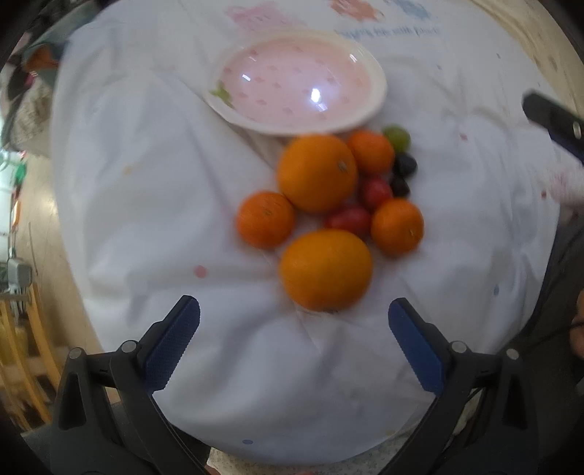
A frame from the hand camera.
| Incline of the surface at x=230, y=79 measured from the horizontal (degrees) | 28 degrees |
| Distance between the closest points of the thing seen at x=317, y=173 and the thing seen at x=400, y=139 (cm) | 5.6 cm |
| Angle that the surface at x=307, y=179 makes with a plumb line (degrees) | 54 degrees |
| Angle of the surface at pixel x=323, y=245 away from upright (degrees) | 56 degrees |
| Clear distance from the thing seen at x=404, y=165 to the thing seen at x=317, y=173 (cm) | 4.9 cm |
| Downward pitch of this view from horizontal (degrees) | 78 degrees |
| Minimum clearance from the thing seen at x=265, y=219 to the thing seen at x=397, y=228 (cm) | 5.6 cm |
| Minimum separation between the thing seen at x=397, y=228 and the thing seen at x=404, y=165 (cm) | 3.6 cm |
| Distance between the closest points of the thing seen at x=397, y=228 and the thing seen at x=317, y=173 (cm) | 2.2 cm |
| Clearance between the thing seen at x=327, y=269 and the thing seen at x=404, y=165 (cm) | 8.5 cm |
